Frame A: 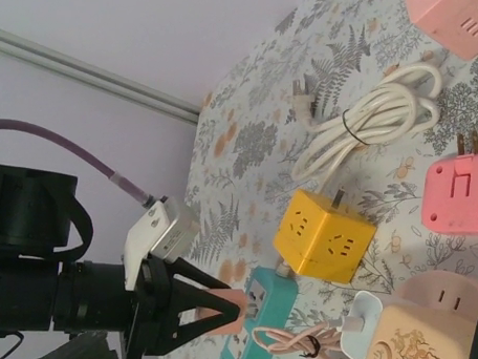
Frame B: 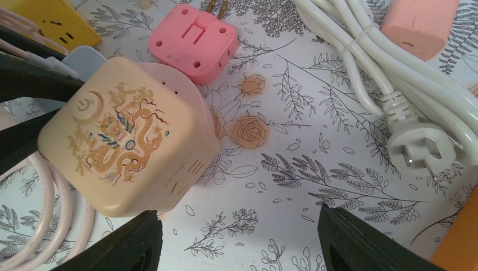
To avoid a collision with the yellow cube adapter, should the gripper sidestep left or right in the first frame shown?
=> left
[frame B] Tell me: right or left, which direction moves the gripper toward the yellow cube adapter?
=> left
